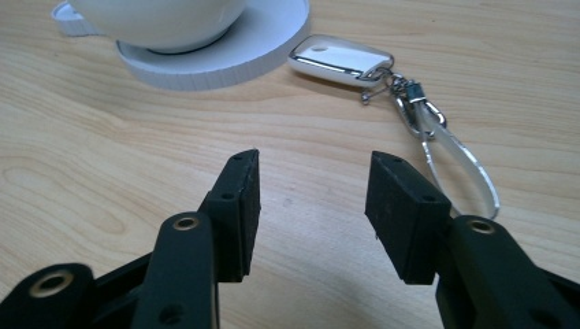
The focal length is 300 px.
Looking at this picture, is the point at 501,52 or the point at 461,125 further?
the point at 501,52

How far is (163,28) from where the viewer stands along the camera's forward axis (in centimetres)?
18.9

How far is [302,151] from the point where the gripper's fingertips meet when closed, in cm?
6.6

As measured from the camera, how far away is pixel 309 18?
0.825 ft

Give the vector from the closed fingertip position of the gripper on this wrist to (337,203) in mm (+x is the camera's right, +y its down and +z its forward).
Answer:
(16, 14, 41)

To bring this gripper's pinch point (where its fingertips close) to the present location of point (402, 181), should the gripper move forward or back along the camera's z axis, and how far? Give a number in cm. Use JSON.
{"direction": "back", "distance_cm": 3.1}

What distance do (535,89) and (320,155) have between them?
0.493 feet

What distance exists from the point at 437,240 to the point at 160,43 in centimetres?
20.6

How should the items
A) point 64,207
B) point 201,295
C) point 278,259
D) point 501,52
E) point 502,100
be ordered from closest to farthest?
1. point 201,295
2. point 278,259
3. point 64,207
4. point 502,100
5. point 501,52

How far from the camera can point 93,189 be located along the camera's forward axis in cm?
17.2

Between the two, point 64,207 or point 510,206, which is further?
point 64,207

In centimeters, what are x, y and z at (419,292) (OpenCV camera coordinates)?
(5.5, 5.4, 12.5)

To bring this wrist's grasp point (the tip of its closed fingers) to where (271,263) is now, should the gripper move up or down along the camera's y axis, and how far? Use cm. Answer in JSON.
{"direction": "down", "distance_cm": 4.0}

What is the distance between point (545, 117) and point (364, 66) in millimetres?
112

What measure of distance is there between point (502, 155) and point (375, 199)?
0.114 m

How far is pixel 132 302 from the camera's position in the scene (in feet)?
0.199

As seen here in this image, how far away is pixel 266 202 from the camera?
0.517 ft

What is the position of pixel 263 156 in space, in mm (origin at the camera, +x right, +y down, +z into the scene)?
(-15, -4, 176)

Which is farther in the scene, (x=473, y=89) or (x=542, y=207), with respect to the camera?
(x=473, y=89)

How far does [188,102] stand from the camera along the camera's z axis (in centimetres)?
21.2

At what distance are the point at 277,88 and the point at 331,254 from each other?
12.5 centimetres

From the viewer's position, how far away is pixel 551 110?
18.1 cm

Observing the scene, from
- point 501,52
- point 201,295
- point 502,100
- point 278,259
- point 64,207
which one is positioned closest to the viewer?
point 201,295

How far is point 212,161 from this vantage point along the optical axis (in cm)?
17.8

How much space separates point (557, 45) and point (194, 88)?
269mm

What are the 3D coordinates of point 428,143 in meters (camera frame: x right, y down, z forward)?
(0.081, -0.012, 0.172)

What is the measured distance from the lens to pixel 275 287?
0.131m
